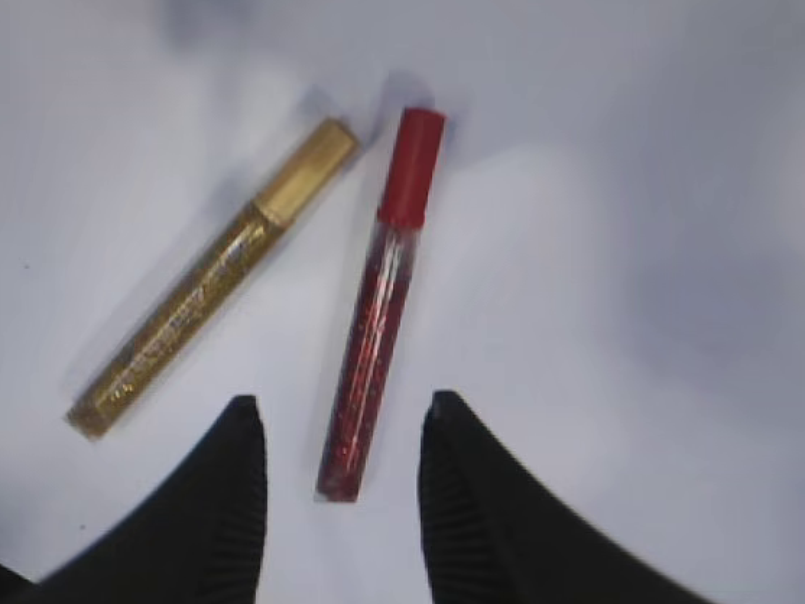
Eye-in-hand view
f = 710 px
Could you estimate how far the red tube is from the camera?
roughly 8.0 inches

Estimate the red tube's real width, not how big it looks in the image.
roughly 0.5 inches

